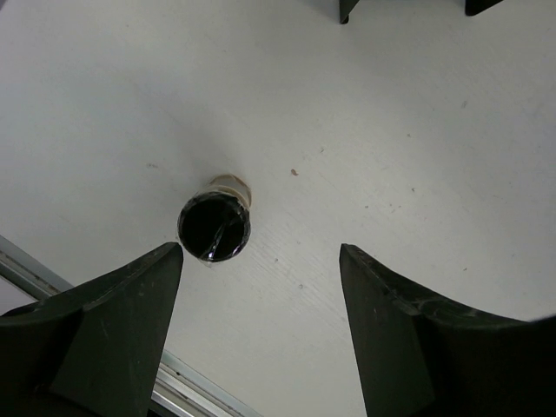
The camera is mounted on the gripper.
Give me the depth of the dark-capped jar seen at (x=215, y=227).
Around 191mm
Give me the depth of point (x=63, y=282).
Around 307mm
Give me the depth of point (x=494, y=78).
Around 280mm
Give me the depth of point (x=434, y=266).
Around 316mm
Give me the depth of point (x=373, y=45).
Around 271mm
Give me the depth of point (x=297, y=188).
Around 295mm
